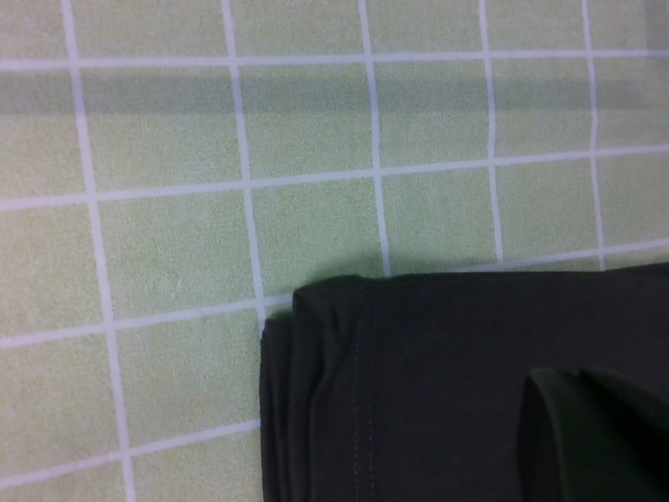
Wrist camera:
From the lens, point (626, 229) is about 10.6in away.
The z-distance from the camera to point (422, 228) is 9.2in.
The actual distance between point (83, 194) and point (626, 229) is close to 8.4in.
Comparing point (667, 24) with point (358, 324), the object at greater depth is point (667, 24).
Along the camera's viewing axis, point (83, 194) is 7.6in out.
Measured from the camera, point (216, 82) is 8.2in away.
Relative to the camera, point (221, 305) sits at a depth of 8.2in.
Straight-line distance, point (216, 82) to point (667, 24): 7.9in.
